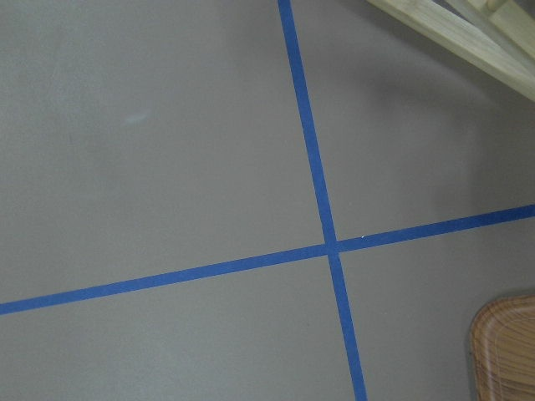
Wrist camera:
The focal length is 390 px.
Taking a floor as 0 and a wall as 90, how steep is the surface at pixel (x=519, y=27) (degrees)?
10
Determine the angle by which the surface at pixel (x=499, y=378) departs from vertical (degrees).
89
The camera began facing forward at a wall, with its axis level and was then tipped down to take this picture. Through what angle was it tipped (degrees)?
84
